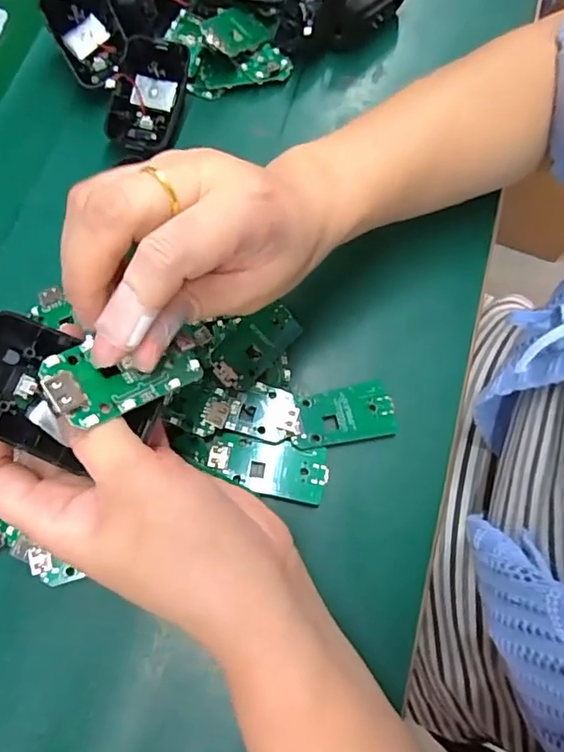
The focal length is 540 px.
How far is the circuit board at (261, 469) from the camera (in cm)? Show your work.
Endpoints: (207, 456), (329, 479)
Real span ≈ 6.7 cm
Span in pixels = √((329 - 207)² + (479 - 456)²) = 124 px
Distance from the camera = focal length · real span / span in pixels = 540 · 6.7 / 124 = 29.2 cm
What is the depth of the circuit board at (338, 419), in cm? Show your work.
Endpoints: (291, 440), (396, 422)
Real span ≈ 6.0 cm
Span in pixels = √((396 - 291)² + (440 - 422)²) = 107 px
Distance from the camera = focal length · real span / span in pixels = 540 · 6.0 / 107 = 30.3 cm
